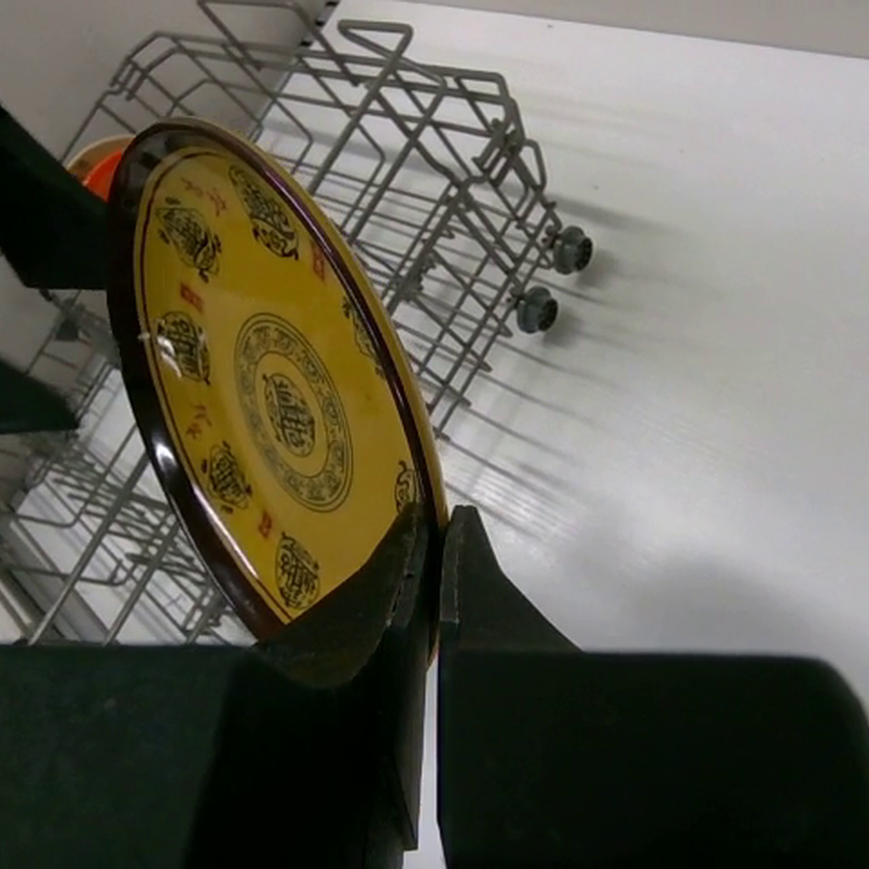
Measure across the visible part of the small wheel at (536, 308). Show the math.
Actual size: about 3.3 cm
Endpoints: (536, 286), (536, 332)
Apparent size = 332 - 286 = 46 px
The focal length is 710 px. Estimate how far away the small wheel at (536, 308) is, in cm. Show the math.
Depth = focal length * actual size / apparent size = 710 * 3.3 / 46 = 50.9 cm
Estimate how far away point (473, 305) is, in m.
0.58
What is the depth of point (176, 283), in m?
0.20
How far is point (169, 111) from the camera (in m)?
0.74
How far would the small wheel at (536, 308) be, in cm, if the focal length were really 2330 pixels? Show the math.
Depth = focal length * actual size / apparent size = 2330 * 3.3 / 46 = 167.2 cm
